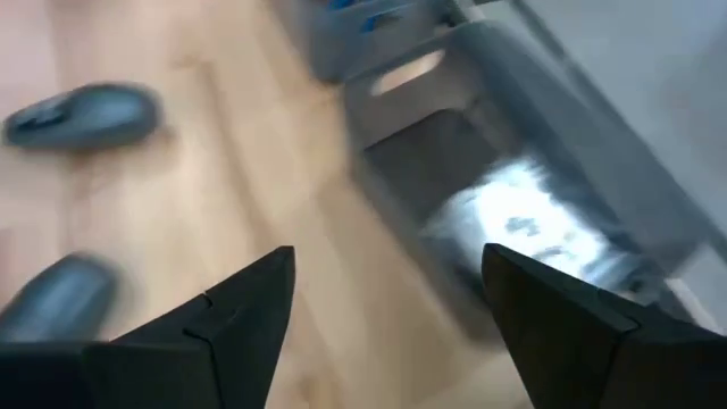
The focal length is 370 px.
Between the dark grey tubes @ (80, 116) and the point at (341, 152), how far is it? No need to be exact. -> 19 cm.
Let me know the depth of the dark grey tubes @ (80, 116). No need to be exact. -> 25 cm.
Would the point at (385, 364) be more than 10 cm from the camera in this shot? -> Yep.
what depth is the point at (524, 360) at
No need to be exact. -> 9 cm.
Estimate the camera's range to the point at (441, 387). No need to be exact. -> 23 cm.
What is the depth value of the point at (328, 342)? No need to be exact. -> 24 cm.
